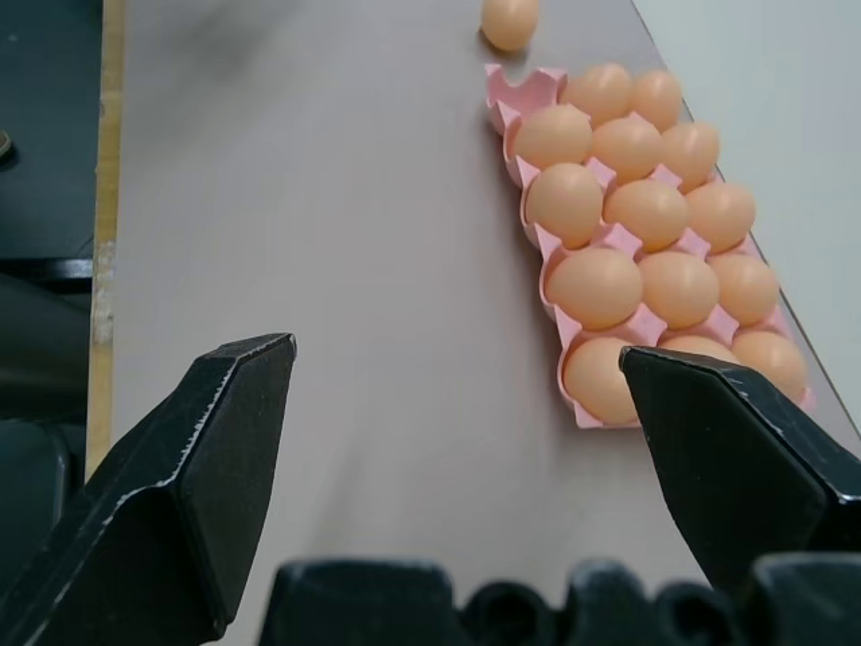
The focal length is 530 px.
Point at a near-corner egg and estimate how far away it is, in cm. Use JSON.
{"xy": [567, 195], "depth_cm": 26.2}
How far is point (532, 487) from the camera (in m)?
0.236
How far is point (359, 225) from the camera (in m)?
0.279
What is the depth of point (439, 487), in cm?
22.5
